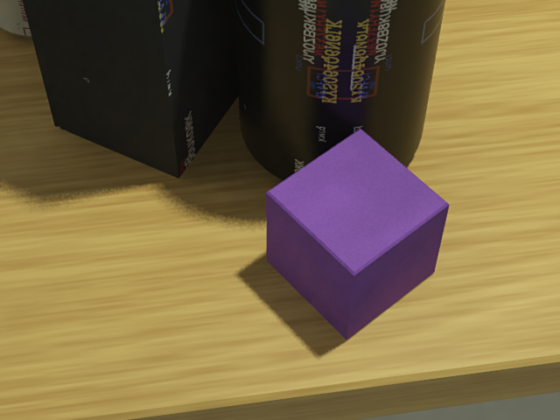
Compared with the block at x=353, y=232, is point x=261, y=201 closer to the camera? no
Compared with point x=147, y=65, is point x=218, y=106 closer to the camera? no
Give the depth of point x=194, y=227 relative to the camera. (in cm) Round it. 42 cm
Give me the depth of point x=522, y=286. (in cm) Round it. 40 cm
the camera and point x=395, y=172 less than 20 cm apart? no
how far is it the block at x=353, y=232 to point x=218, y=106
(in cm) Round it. 11 cm
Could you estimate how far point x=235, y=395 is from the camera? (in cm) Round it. 37 cm
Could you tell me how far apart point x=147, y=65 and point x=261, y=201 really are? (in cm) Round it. 8 cm
